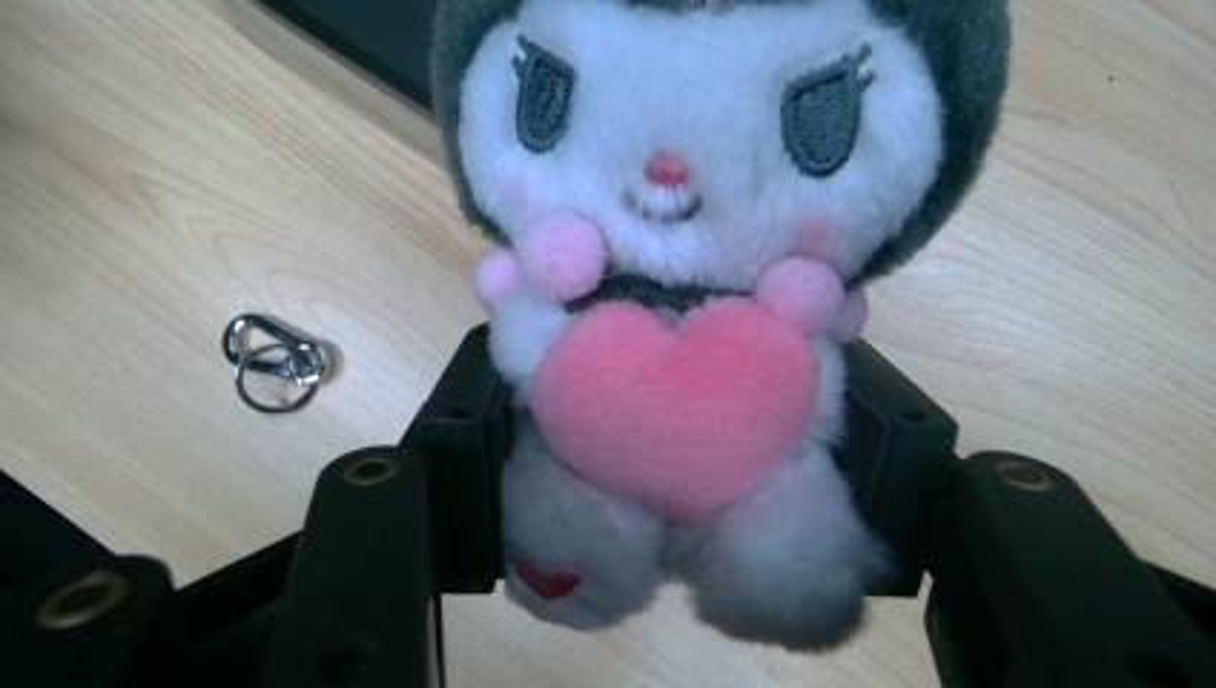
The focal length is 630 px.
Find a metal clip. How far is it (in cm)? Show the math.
Pixel: (293, 359)
Endpoints: (222, 344), (318, 389)
Size in pixels = √((318 − 222)² + (389 − 344)²) = 106 px
Actual size ≈ 4.6 cm
Depth = focal length × actual size ÷ size in pixels = 630 × 4.6 ÷ 106 = 27.3 cm
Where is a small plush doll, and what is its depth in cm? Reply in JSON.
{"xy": [715, 150], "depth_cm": 6.7}
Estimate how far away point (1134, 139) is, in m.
0.239
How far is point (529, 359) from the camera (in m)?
0.080
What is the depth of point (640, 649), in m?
0.248
